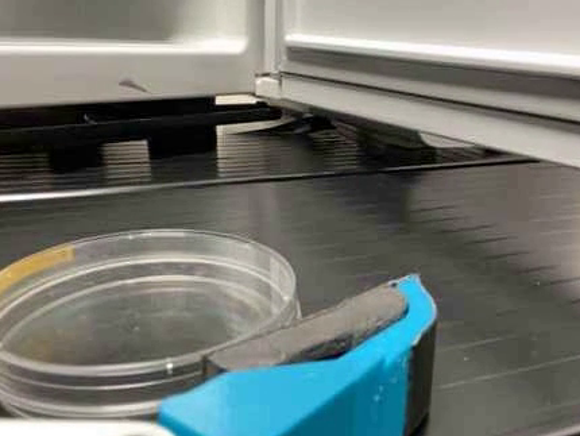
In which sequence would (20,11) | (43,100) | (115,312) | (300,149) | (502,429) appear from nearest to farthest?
(502,429)
(115,312)
(43,100)
(300,149)
(20,11)

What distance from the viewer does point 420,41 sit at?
0.35 m

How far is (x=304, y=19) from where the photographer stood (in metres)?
0.45

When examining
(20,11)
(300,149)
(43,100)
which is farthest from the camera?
(20,11)

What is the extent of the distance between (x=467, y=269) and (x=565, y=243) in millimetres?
66

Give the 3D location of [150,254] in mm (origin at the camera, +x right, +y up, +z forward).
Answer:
(-52, -14, 231)

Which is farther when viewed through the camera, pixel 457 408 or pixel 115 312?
pixel 115 312

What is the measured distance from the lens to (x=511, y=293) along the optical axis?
0.762 ft

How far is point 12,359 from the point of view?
0.499ft

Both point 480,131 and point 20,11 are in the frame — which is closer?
point 480,131

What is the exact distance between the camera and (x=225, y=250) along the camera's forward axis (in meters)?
0.23

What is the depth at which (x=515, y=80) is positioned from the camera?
28.8 cm

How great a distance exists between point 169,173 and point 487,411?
29.9cm

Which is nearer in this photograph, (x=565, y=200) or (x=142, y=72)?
(x=565, y=200)

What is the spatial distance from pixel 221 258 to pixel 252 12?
1.082 feet

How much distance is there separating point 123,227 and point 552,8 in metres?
0.23

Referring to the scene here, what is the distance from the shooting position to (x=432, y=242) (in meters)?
0.29

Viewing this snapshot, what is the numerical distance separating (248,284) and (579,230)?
0.627 feet

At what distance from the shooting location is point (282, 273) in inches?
7.73

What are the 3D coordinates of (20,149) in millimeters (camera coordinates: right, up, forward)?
(-169, 43, 397)

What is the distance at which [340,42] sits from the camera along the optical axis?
40.7cm

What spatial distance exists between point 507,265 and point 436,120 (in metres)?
0.11

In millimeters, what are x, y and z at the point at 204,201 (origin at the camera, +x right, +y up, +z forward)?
(-49, 9, 350)
